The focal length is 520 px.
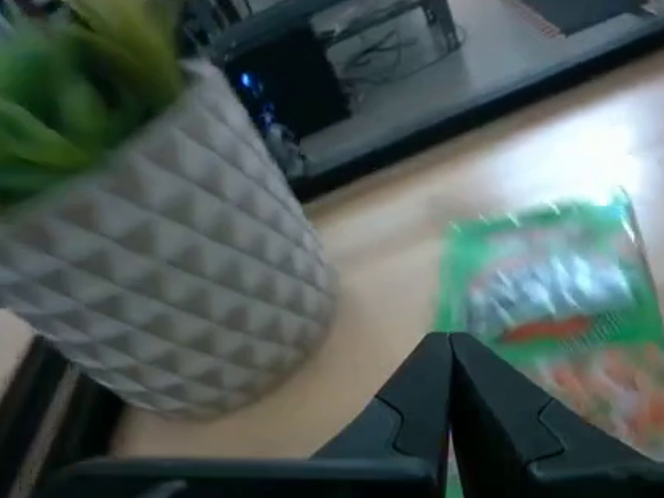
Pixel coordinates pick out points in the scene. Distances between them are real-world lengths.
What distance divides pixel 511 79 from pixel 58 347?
31.9 cm

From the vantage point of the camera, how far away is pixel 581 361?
14.2 cm

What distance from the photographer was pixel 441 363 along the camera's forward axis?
0.279 ft

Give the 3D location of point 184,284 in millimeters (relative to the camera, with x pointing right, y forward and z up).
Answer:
(-56, 209, -14)

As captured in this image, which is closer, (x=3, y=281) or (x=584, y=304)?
(x=584, y=304)

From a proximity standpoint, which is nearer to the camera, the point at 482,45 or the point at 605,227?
the point at 605,227

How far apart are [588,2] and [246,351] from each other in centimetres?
292.0

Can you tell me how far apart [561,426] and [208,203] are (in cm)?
17.2

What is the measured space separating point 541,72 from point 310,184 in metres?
0.181

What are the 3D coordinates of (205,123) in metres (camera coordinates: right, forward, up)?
(-0.049, 0.212, 0.049)

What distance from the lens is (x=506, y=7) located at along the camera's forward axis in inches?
114.73

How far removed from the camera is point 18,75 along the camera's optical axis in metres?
0.196

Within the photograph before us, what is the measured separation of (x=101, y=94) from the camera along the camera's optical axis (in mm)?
208

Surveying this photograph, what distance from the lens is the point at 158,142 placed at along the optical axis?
199 mm

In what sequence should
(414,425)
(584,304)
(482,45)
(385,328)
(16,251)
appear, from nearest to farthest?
(414,425), (584,304), (16,251), (385,328), (482,45)

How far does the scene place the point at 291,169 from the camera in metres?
0.387

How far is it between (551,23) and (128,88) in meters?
2.764

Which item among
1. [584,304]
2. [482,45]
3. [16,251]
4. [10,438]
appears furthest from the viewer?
[482,45]

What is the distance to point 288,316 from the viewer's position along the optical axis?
24.7cm

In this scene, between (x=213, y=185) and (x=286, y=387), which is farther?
(x=286, y=387)

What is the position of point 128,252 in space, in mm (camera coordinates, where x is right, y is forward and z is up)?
(-72, 196, -2)

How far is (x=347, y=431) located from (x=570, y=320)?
0.114m

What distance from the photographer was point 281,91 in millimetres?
2719
